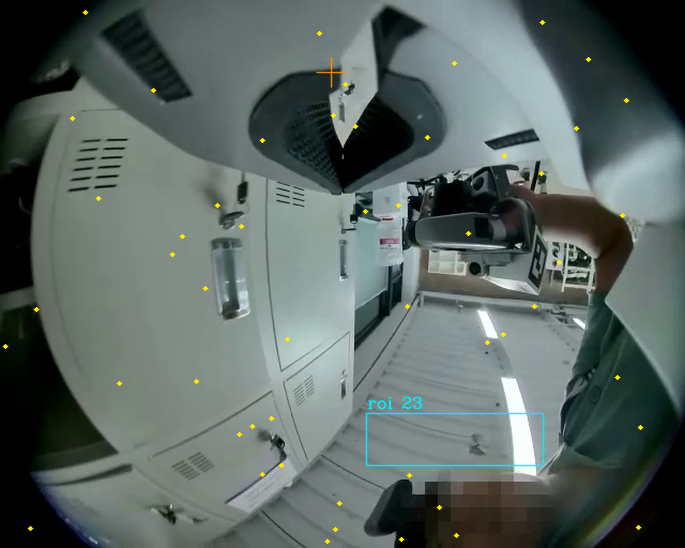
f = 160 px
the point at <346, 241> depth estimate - 0.4 meters
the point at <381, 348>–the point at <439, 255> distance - 3.0 meters
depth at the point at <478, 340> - 2.3 meters
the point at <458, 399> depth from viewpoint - 1.3 meters
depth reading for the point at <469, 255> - 0.2 meters
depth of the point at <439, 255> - 3.8 meters
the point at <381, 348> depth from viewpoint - 2.2 meters
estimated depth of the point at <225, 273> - 0.2 meters
